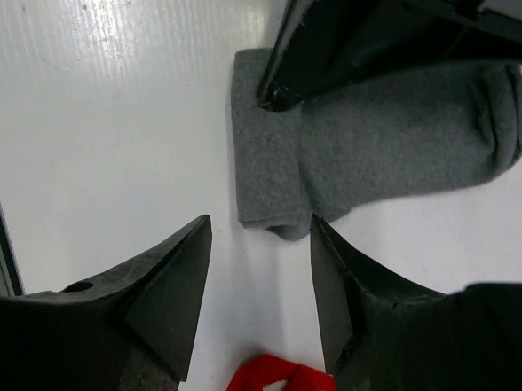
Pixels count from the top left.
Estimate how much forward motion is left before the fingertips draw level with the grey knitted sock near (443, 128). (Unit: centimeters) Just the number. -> 7.5
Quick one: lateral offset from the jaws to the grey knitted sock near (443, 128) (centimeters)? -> right by 10.6
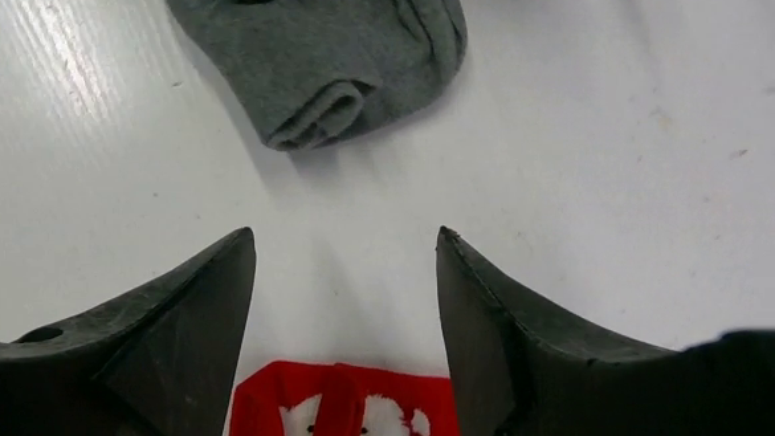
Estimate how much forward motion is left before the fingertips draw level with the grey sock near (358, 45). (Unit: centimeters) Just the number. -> 8.3
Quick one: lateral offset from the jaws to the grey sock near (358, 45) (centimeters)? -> right by 0.3
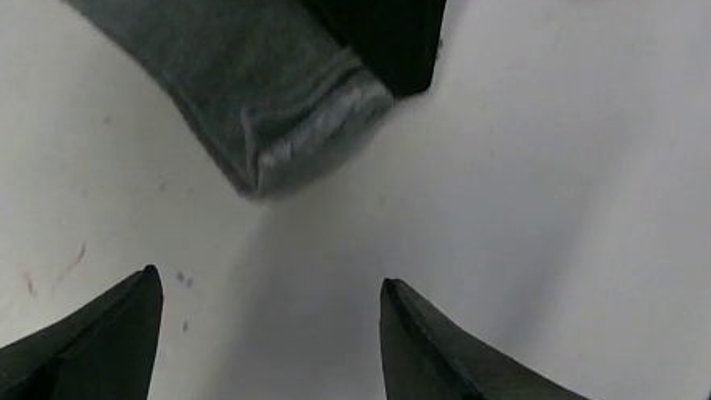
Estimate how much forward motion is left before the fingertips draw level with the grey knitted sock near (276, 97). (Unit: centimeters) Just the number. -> 8.9
